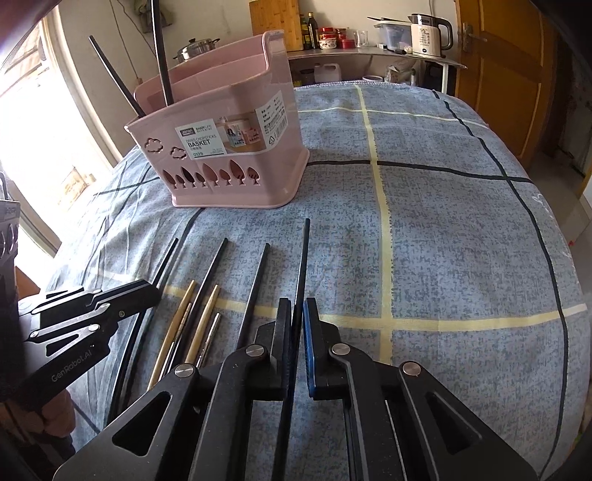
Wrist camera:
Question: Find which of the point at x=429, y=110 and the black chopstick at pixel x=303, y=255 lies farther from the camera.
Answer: The point at x=429, y=110.

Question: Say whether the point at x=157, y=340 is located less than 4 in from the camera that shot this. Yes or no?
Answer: No.

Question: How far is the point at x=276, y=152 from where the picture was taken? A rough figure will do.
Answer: 6 in.

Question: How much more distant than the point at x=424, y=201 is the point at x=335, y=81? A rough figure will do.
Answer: 35 in.

